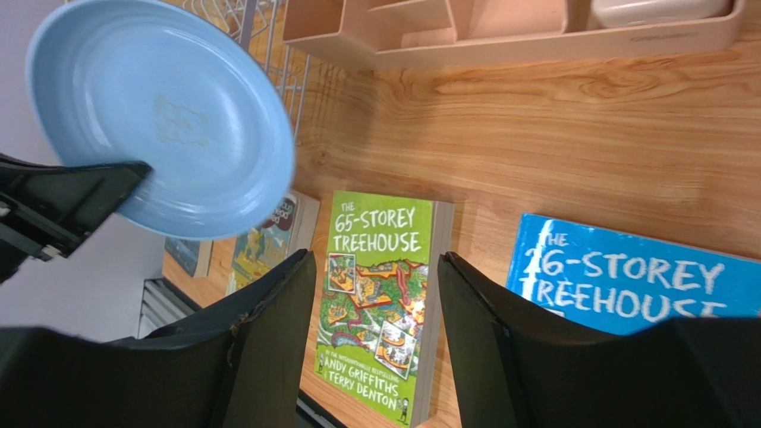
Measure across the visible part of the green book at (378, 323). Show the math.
Actual size ≈ 19.4 cm
Endpoints: (368, 405), (394, 196)
Apparent size = √((394 − 368)² + (405 − 196)²) = 211 px
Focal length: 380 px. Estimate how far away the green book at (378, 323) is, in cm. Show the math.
Distance from the camera = focal length × actual size ÷ apparent size = 380 × 19.4 ÷ 211 = 34.9 cm
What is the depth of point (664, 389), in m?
0.036
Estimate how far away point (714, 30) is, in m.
0.202
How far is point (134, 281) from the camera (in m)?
0.772
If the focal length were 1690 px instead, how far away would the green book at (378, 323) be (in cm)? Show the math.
Distance from the camera = focal length × actual size ÷ apparent size = 1690 × 19.4 ÷ 211 = 155.4 cm
